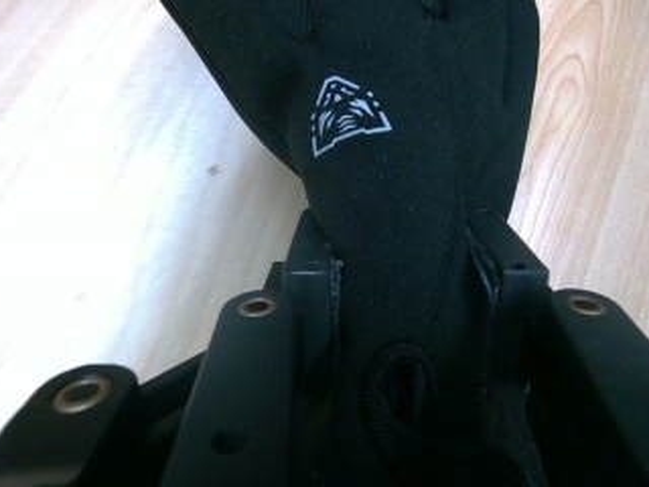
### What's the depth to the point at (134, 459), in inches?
2.5 in

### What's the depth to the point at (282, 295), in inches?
3.2 in

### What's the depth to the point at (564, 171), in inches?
7.2 in

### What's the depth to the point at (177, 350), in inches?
6.2 in

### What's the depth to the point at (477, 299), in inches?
3.4 in

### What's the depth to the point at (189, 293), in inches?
6.4 in

